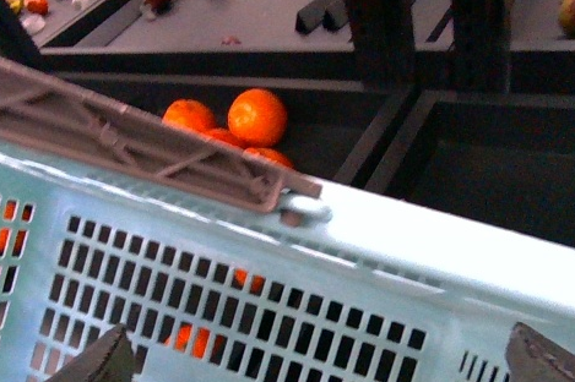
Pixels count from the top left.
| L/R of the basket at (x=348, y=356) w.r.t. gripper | Right |
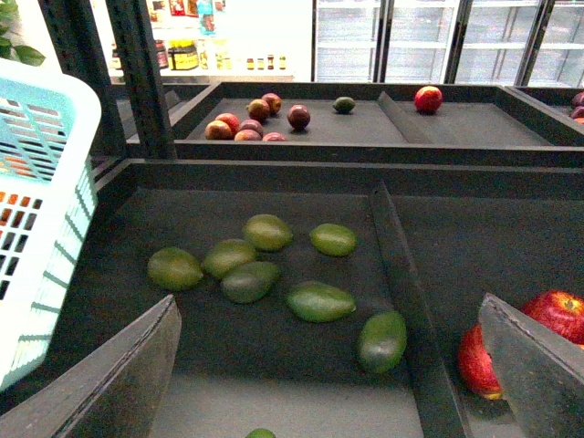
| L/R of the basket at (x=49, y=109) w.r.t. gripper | Left |
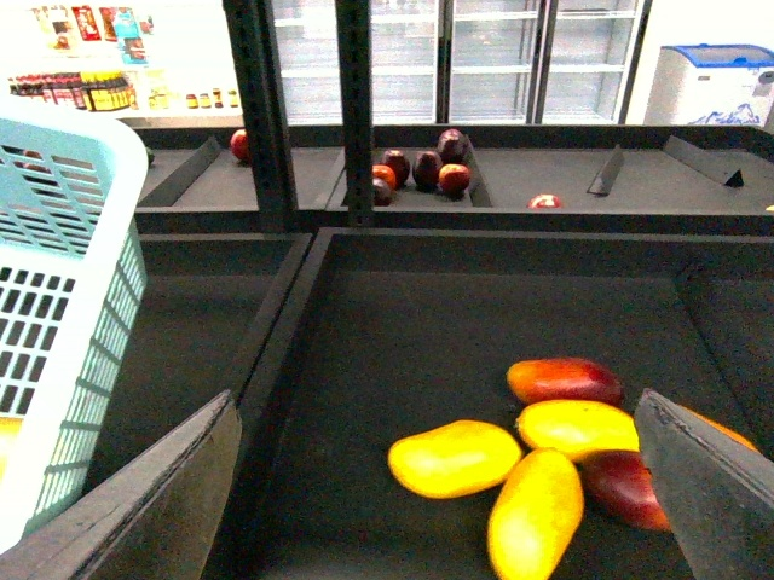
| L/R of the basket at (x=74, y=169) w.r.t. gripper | Left |
